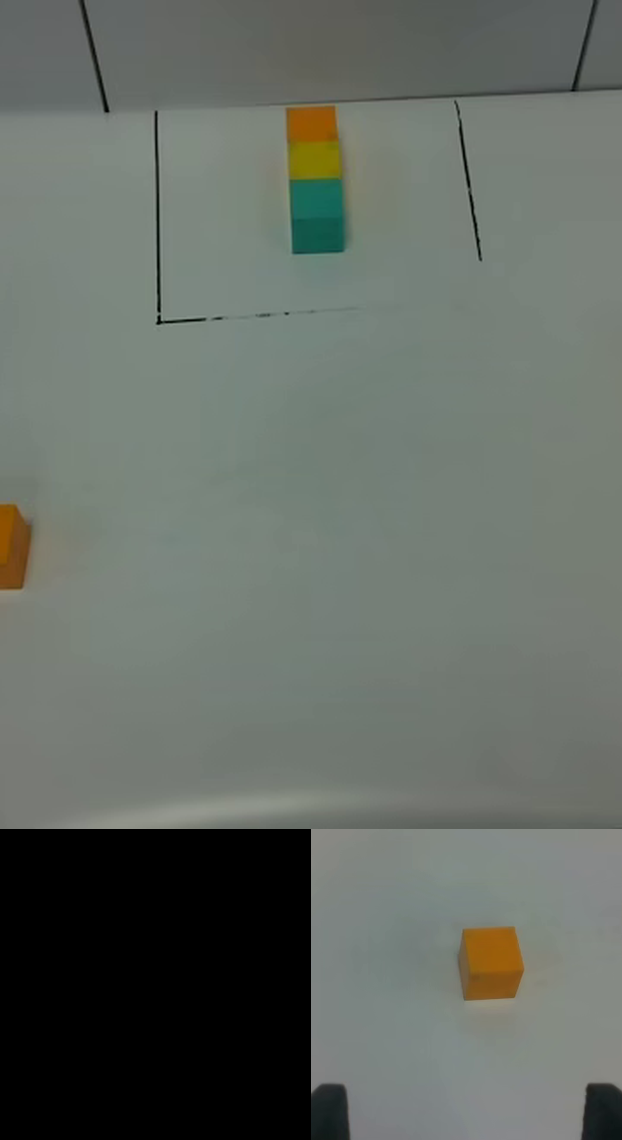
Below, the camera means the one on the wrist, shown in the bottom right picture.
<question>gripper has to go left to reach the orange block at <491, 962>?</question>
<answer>Nope</answer>
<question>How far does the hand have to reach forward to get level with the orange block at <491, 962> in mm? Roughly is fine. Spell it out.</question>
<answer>One hundred ninety-nine millimetres</answer>
